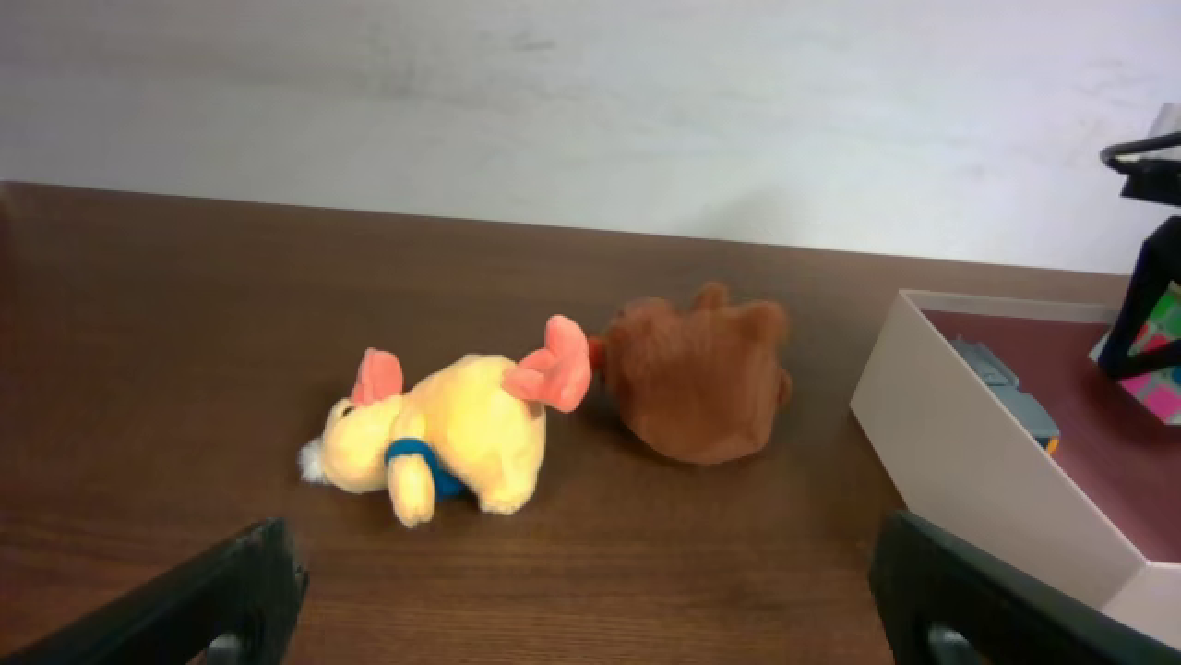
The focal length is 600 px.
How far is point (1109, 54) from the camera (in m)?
0.550
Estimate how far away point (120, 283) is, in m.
0.460
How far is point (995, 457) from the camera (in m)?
0.273
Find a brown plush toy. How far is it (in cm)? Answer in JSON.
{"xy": [687, 362], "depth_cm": 32.8}
